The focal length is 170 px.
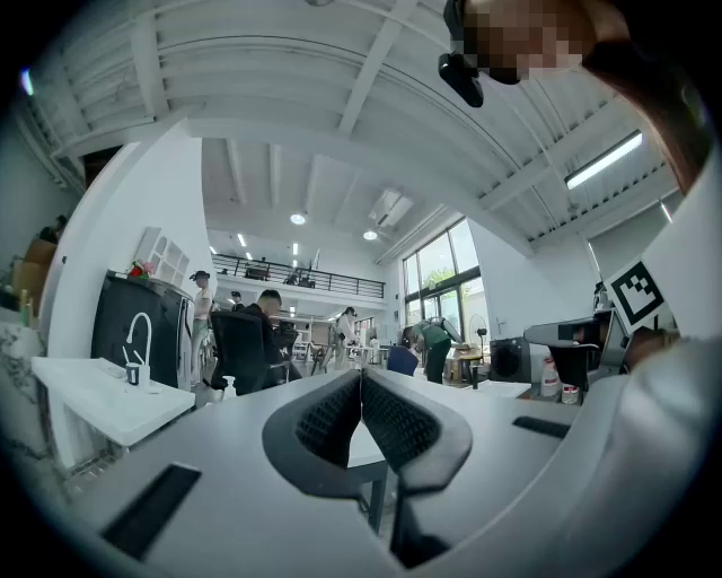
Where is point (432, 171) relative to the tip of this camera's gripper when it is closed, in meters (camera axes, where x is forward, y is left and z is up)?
(1.437, -0.759, 1.308)

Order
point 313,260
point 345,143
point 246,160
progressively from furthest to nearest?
point 313,260
point 246,160
point 345,143

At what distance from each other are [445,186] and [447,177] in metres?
0.168

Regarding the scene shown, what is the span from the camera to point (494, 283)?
11.146 ft

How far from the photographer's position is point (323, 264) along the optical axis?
7.189 meters

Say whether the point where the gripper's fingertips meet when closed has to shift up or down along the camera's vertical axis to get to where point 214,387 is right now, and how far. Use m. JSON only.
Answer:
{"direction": "down", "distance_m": 0.708}

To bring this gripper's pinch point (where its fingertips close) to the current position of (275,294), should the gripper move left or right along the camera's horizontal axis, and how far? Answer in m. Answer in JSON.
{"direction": "left", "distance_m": 0.790}

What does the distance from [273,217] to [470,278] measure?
734.4cm

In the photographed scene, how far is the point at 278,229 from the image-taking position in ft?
20.639

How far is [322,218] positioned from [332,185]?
1.712 m

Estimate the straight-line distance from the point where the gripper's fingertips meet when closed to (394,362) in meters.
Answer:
2.053

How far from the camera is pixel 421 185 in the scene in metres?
1.573

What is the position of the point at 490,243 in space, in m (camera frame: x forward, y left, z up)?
(3.609, -3.222, 1.113)

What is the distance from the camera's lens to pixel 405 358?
200.7 centimetres

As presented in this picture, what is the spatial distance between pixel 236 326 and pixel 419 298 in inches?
236.26

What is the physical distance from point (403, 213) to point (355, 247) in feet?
8.826

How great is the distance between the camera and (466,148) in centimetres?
130.0

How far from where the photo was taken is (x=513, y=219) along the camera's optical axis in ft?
6.925

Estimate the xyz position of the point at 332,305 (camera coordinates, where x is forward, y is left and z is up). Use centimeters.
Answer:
(725.4, 124.4, -76.0)

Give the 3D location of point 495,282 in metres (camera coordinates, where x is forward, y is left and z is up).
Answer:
(3.380, -3.134, 0.116)

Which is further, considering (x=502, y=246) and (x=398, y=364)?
(x=502, y=246)

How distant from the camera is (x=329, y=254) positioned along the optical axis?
729.9cm

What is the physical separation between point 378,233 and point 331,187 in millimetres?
2710

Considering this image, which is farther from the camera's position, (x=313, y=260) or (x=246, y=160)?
(x=313, y=260)

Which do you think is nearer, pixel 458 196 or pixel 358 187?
pixel 458 196

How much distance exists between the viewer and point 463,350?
3.751 metres

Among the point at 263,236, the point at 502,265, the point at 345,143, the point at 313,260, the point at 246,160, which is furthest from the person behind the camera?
the point at 313,260
